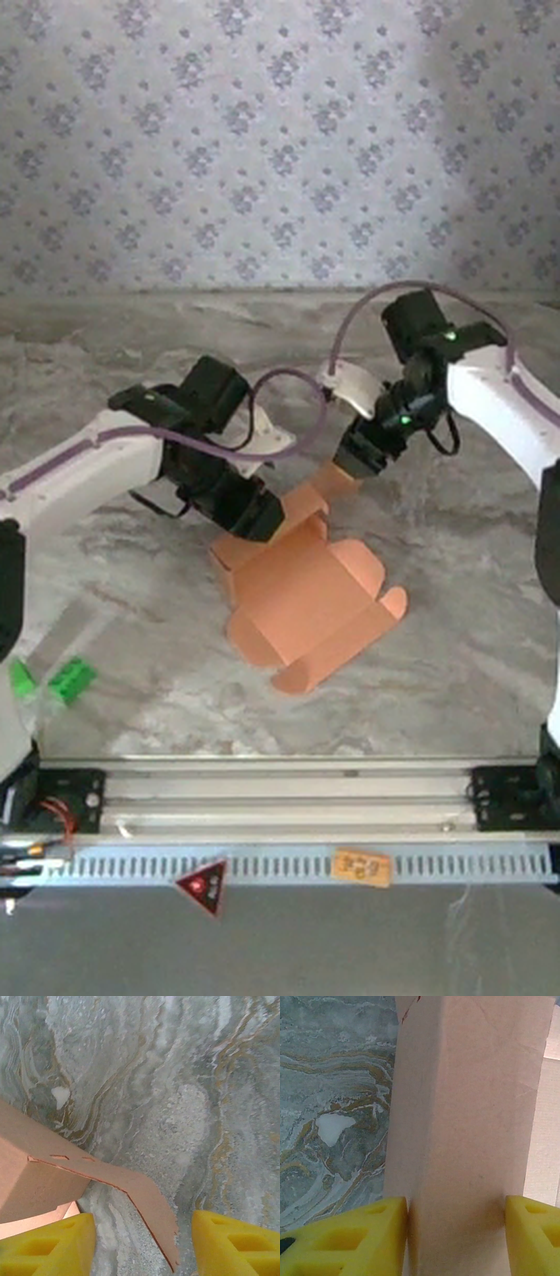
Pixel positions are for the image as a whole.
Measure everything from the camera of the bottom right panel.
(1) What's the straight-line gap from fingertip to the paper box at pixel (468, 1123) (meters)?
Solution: 0.033 m
